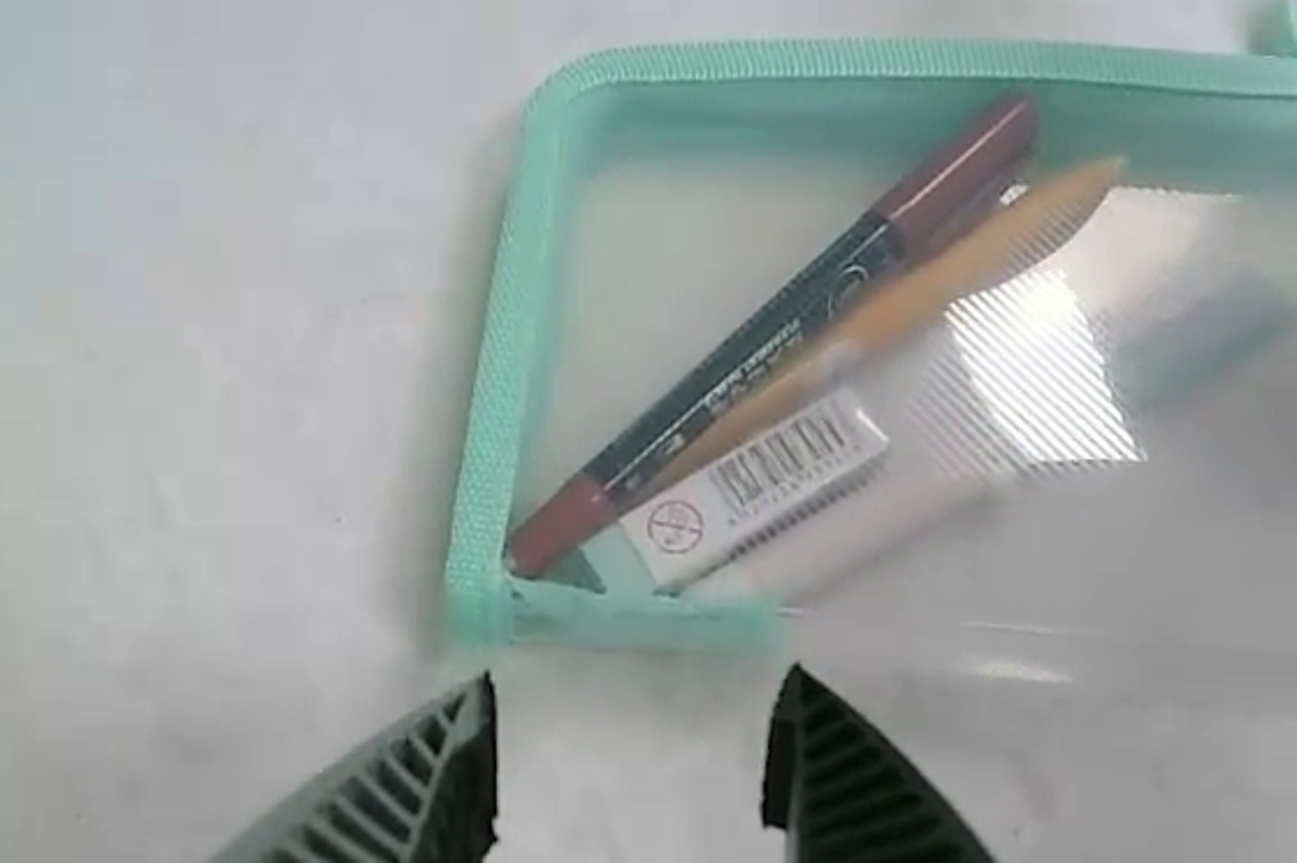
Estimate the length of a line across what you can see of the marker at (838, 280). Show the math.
Actual size ≈ 14.2 cm
Edges: (508, 562), (1035, 114)
Apparent size = √((1035 - 508)² + (562 - 114)²) = 692 px
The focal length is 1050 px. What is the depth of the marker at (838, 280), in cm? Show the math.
Distance = focal length · actual size / apparent size = 1050 · 14.2 / 692 = 21.5 cm
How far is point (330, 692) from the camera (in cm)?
21.0
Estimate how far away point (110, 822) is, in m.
0.211
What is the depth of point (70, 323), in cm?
24.1
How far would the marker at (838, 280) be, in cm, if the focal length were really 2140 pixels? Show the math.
Distance = focal length · actual size / apparent size = 2140 · 14.2 / 692 = 43.9 cm
